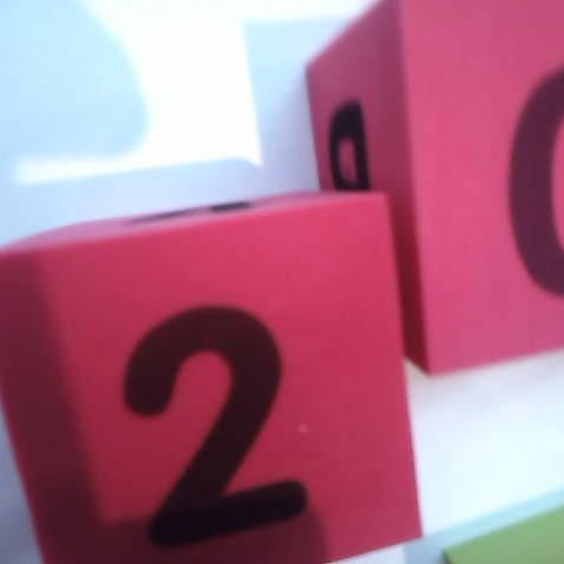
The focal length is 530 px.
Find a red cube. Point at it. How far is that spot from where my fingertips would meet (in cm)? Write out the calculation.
Where the fingertips would meet: at (259, 497), depth ≈ 9.5 cm
Red cube: at (199, 363), depth ≈ 6.8 cm
Forward = object depth − fingertip depth = 6.8 − 9.5 = -2.7 cm
Right of the fingertips ≈ -0.5 cm
Down from the fingertips ≈ -2.8 cm
Total distance = √(forward² + right² + down²) = √((-2.7)² + (-0.5)² + (-2.8)²) = 3.9 cm
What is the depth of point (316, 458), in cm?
7.5
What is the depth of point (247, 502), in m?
0.07
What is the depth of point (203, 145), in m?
0.11
